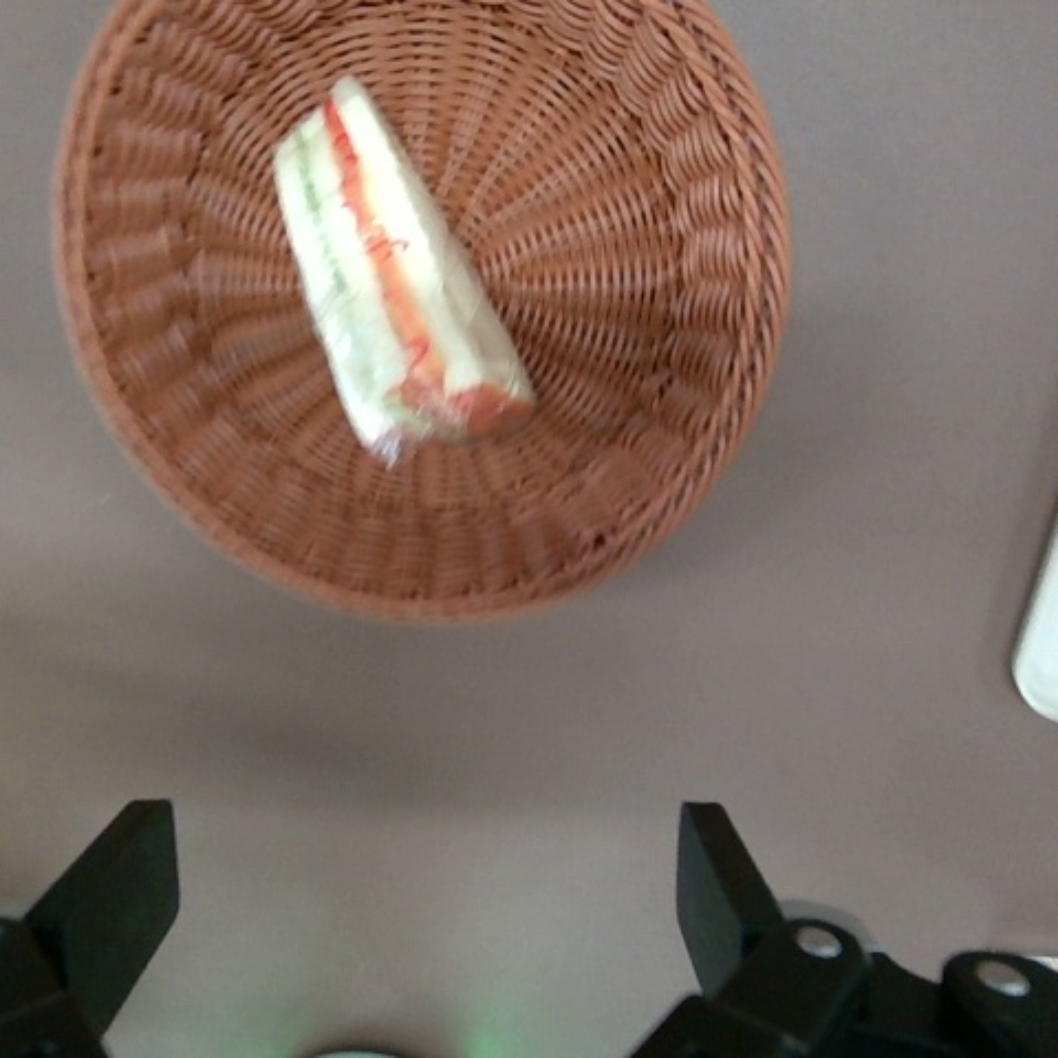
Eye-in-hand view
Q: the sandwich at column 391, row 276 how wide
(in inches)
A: around 2.3 inches
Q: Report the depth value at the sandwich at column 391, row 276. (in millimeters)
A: around 295 millimeters
